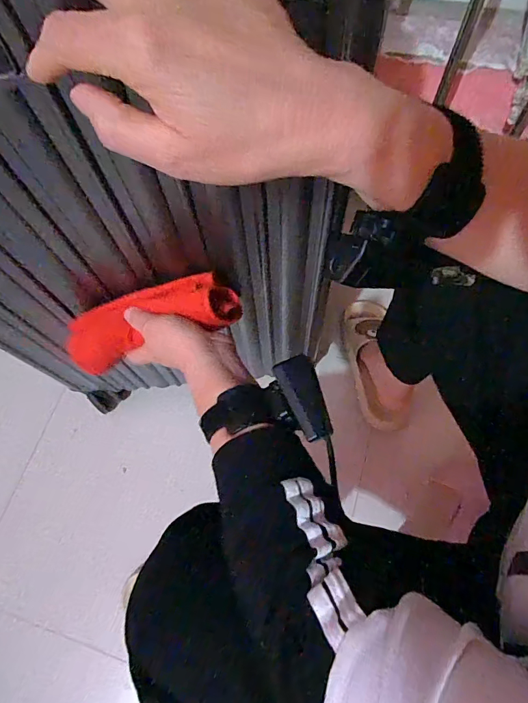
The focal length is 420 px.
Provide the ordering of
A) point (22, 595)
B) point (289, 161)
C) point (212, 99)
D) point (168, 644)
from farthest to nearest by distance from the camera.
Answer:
point (22, 595) > point (168, 644) > point (289, 161) > point (212, 99)

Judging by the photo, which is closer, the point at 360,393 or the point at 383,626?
the point at 383,626

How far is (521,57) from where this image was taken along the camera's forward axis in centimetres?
64.4

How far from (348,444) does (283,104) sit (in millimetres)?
769

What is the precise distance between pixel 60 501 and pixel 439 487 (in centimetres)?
65.6

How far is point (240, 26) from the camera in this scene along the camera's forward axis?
6.66 inches

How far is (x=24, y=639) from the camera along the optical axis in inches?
26.78

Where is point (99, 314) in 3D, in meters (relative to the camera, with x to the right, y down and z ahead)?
(-0.176, -0.040, 0.450)

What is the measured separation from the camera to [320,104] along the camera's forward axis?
0.590ft

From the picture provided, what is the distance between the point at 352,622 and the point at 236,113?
9.00 inches

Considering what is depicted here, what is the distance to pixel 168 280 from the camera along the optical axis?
0.42m

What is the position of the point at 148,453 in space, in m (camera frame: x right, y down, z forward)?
(-0.216, 0.192, 0.789)

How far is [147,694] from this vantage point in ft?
0.91

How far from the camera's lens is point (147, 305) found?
42.4 centimetres

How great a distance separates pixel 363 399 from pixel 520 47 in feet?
2.00

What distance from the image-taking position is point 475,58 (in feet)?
2.21

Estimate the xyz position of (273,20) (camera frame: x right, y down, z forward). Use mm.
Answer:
(4, -138, 176)

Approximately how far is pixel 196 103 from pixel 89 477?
0.76 metres

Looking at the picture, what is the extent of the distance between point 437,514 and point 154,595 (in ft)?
1.58

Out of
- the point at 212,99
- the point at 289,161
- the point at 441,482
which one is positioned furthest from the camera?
the point at 441,482

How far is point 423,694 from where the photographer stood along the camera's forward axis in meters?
0.15

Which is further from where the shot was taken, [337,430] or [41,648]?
[337,430]

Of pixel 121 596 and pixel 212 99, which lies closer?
pixel 212 99
